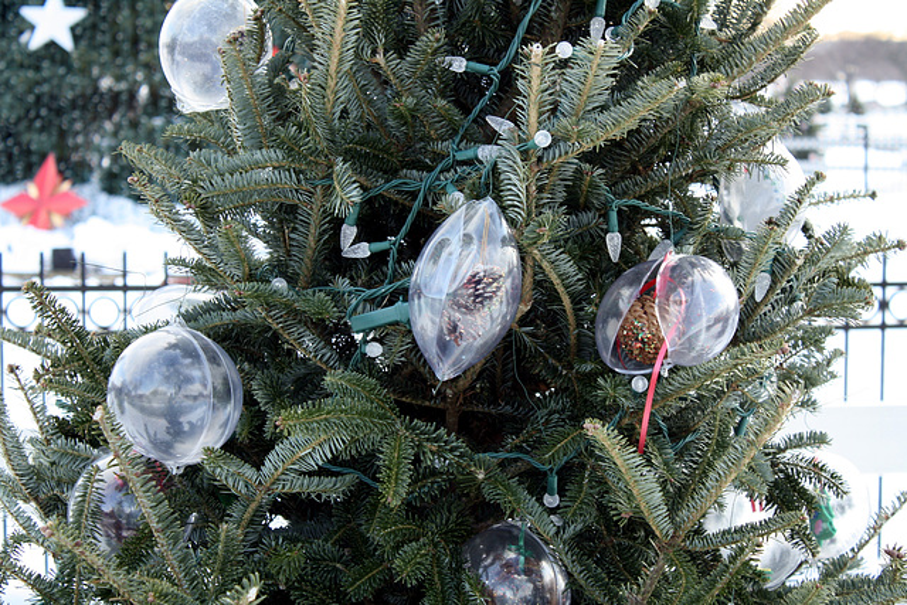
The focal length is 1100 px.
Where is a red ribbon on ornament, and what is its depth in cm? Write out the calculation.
Position in the image: (656, 363)
Opposite edges: (641, 452), (669, 251)
Span in the image = sqrt((669 - 641)^2 + (452 - 251)^2) = 203 px
Real span: about 14.5 cm
Distance from the camera = focal length * real span / span in the image = 1100 * 14.5 / 203 = 78.6 cm
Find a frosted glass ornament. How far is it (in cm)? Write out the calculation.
Position in the image: (465, 288)
Opposite edges: (442, 380), (488, 197)
Span in the image = sqrt((488 - 442)^2 + (380 - 197)^2) = 189 px
Real span: about 12.5 cm
Distance from the camera = focal length * real span / span in the image = 1100 * 12.5 / 189 = 72.8 cm
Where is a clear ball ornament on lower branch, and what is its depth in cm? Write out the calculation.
Position in the image: (176, 396)
Opposite edges: (156, 330), (196, 462)
Span in the image = sqrt((196 - 156)^2 + (462 - 330)^2) = 138 px
Real span: about 9.8 cm
Distance from the camera = focal length * real span / span in the image = 1100 * 9.8 / 138 = 78.1 cm
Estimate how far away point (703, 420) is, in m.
0.870
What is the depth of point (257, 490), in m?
0.794
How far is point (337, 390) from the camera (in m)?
0.779
